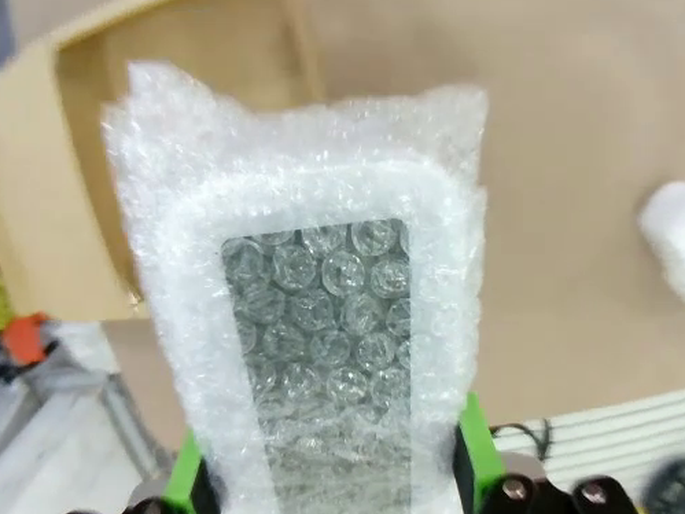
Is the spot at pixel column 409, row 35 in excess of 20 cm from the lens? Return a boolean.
true

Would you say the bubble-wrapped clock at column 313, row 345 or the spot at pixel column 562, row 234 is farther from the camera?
the spot at pixel column 562, row 234

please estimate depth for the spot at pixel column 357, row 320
10.9 cm

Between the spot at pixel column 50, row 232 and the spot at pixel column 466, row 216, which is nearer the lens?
the spot at pixel column 466, row 216

